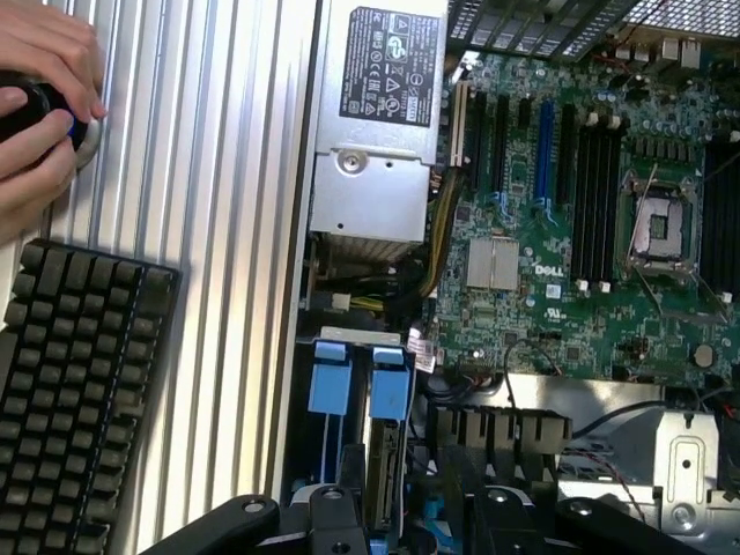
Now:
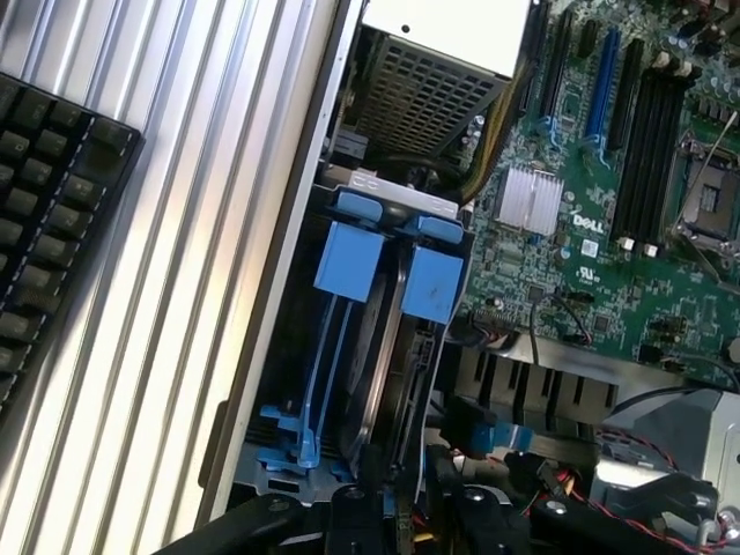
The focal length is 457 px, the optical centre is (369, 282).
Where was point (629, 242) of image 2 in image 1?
[584, 283]
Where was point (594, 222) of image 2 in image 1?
[554, 268]
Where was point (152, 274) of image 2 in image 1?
[205, 372]
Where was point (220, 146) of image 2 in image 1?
[238, 263]
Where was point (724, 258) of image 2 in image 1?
[679, 277]
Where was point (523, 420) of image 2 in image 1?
[495, 460]
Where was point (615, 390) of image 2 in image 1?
[570, 423]
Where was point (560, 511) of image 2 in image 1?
on the gripper
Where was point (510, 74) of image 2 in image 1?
[420, 239]
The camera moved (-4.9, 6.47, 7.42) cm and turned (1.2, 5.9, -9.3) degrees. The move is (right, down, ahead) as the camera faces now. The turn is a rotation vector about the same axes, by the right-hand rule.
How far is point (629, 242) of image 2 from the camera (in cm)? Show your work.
Match in image 1: (584, 283)
Lens distortion: small
With the camera's turn undone = (584, 283) rotated by (-1.2, -5.9, 9.3) degrees = (526, 322)
Shift in x = 526 − 629 = -103 px
Pixels from centre = 526 − 369 = 157 px
Depth = (focal length × move right − pixels from centre × move ahead) / shift = (457 × (-4.9) − 157 × 7.42) / (-103) = (-2239.3 − 1164.94) / (-103) = -3404.24 / (-103) = 33.1 cm
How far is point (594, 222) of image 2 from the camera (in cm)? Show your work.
Match in image 1: (554, 268)
Lens distortion: small
With the camera's turn undone = (554, 268) rotated by (-1.2, -5.9, 9.3) degrees = (501, 303)
Shift in x = 501 − 594 = -93 px
Pixels from centre = 501 − 369 = 132 px
Depth = (focal length × move right − pixels from centre × move ahead) / shift = (457 × (-4.9) − 132 × 7.42) / (-93) = (-2239.3 − 979.44) / (-93) = -3218.74 / (-93) = 34.6 cm
